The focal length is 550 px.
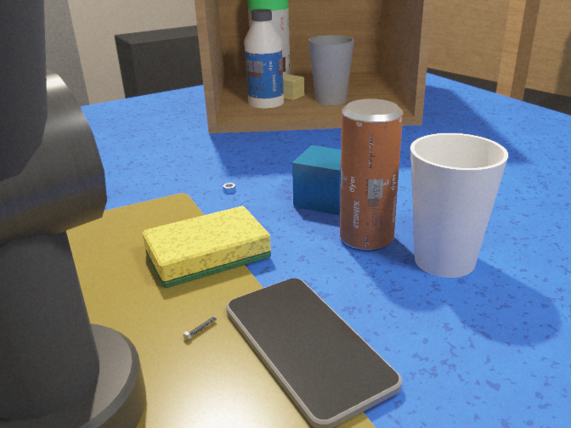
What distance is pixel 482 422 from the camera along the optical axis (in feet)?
1.125

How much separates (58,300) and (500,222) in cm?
42.9

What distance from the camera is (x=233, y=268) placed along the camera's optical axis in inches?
19.67

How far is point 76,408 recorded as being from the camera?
12.66 inches

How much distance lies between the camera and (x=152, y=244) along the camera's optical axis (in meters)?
0.493

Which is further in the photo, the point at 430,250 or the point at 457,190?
the point at 430,250

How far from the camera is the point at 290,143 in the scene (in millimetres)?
767

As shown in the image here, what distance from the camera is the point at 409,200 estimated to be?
1.992 feet

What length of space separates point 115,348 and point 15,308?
0.092 m

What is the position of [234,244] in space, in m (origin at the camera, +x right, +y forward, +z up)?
(-0.045, 0.489, -0.027)

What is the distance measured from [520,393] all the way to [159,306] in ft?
0.915

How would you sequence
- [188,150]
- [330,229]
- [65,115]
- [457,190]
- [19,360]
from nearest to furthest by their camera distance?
[65,115] < [19,360] < [457,190] < [330,229] < [188,150]

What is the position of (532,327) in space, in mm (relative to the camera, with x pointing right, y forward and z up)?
(191, 418, -88)

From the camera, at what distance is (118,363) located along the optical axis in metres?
0.351

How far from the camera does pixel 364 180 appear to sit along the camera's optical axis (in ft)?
1.580

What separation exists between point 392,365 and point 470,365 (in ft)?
0.182

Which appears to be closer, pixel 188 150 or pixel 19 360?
pixel 19 360
